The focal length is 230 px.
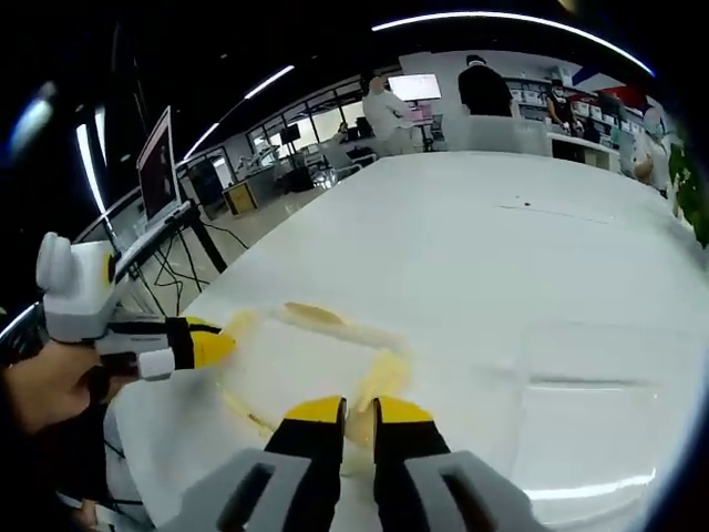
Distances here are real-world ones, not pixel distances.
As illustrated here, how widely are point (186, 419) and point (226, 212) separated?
5.754 meters

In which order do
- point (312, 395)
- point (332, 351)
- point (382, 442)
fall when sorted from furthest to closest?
point (332, 351) → point (312, 395) → point (382, 442)

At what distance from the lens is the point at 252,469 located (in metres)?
0.046

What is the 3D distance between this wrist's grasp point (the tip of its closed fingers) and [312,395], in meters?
0.058

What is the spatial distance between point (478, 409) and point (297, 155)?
15.409 feet

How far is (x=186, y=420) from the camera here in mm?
149

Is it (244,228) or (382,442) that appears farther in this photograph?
(244,228)

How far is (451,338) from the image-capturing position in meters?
0.164

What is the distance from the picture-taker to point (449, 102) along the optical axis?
2618mm

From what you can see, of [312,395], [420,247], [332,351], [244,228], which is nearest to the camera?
[312,395]

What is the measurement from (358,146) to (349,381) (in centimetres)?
387.4

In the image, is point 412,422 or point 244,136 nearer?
point 412,422

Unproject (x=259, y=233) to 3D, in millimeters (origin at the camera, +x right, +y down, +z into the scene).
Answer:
(-1209, -638, 2686)

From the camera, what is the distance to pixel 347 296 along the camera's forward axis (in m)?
0.236

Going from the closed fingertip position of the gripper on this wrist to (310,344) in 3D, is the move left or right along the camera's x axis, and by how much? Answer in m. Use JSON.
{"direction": "left", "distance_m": 0.052}

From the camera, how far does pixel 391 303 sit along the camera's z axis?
0.697ft

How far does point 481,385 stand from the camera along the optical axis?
127mm

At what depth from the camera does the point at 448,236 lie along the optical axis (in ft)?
0.909

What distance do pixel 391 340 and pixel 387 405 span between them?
0.084 metres

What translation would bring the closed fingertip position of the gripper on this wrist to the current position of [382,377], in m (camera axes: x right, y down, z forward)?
(0.007, 0.010, 0.027)

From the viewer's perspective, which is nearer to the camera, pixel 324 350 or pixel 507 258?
pixel 324 350

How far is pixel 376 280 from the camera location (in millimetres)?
244

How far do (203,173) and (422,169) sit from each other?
5.735 meters

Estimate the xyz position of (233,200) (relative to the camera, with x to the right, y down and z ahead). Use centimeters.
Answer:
(-252.2, -172.3, 406.5)

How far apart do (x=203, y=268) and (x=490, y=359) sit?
310.5 centimetres

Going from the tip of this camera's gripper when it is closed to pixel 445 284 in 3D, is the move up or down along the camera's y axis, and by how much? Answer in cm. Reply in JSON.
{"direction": "up", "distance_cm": 5.6}

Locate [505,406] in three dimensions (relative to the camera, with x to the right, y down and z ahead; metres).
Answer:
(0.093, 0.076, 0.109)
